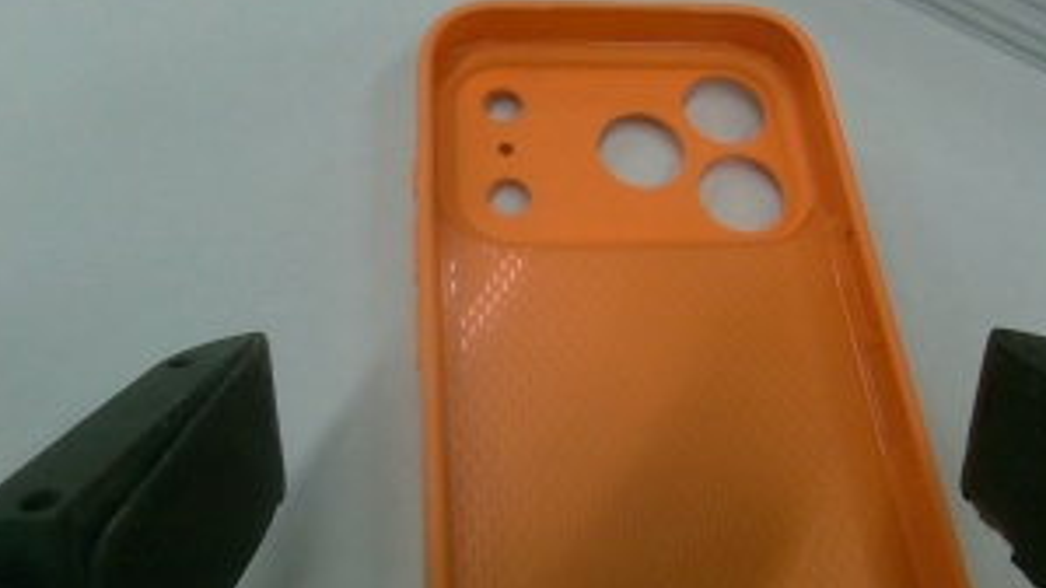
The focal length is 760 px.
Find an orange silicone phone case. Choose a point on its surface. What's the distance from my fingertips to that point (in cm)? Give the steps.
Where the fingertips would meet: at (611, 365), depth ≈ 11.4 cm
Orange silicone phone case: at (662, 421), depth ≈ 12.2 cm
Ahead = object depth - fingertip depth = 12.2 - 11.4 = 0.8 cm
Right of the fingertips ≈ 0.9 cm
Down from the fingertips ≈ 0.9 cm
Straight-line distance = √(ahead² + right² + down²) = √(0.8² + 0.9² + 0.9²) = 1.5 cm
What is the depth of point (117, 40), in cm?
14.6
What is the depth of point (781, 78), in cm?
15.3
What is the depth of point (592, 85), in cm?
14.8
